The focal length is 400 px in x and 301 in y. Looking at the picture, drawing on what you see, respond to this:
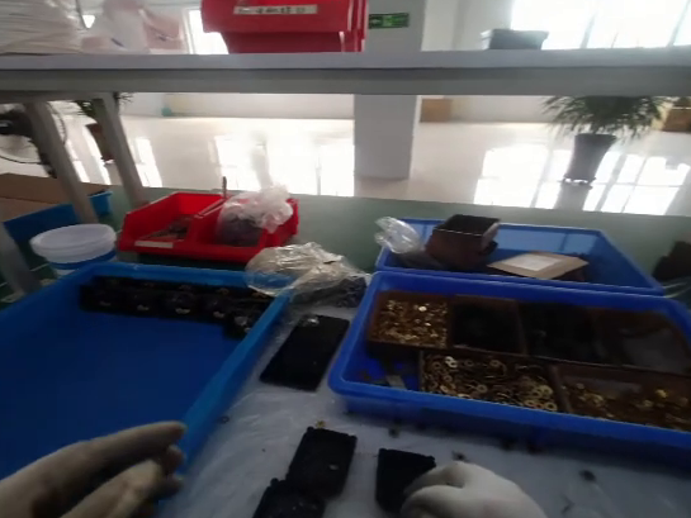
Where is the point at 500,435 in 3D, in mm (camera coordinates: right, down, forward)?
(164, 247, 429)

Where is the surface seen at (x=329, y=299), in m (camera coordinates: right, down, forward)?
(-0.026, 0.088, 0.668)

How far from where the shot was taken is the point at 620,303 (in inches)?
23.13

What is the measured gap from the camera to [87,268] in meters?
0.69

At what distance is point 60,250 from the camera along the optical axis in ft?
2.36

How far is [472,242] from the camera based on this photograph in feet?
2.48

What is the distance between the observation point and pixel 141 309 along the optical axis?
0.66 m

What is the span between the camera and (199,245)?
0.79 m

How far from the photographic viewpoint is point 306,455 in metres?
0.40

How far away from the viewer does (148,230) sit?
886mm

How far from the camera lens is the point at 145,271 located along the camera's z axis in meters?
0.69
